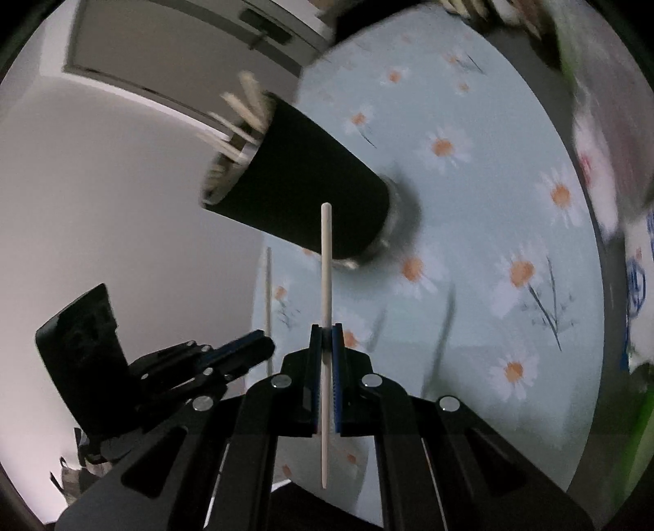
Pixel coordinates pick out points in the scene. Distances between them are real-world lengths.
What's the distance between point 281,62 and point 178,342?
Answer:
about 153.9 cm
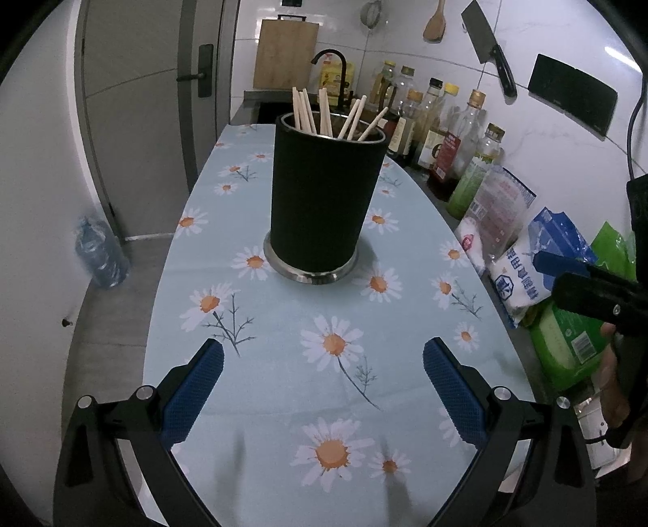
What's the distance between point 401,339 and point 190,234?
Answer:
about 29.5 cm
